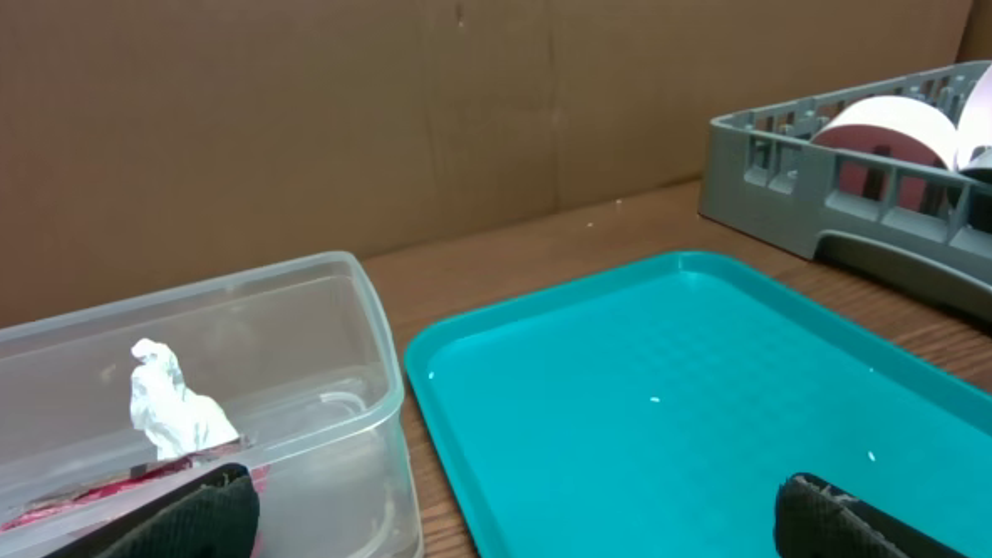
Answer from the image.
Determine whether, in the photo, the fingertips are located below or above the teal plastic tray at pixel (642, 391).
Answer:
Below.
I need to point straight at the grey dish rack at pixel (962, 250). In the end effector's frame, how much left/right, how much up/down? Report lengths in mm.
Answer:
Right: 320 millimeters, down: 65 millimeters.
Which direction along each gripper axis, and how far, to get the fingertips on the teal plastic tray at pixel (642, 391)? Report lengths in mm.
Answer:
Right: 83 millimeters, down: 141 millimeters, forward: 231 millimeters.
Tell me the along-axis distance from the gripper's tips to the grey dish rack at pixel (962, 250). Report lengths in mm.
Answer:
296 millimeters.
